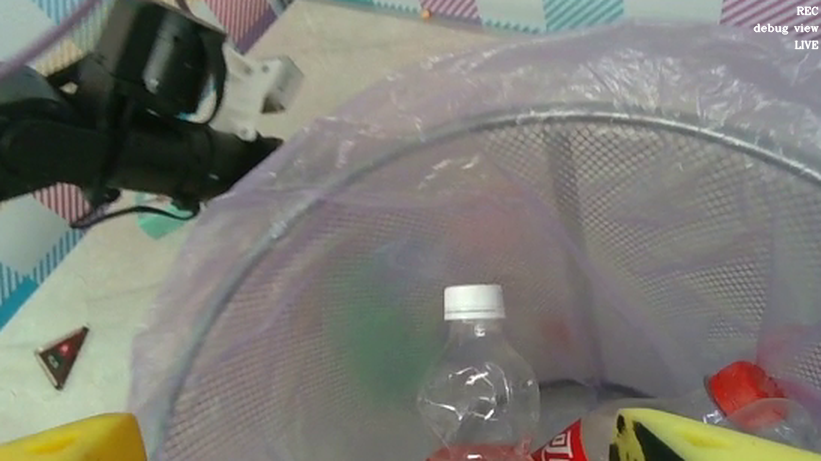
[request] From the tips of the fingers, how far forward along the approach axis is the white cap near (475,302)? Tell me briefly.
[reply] Something like 17.9 centimeters.
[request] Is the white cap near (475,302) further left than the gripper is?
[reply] no
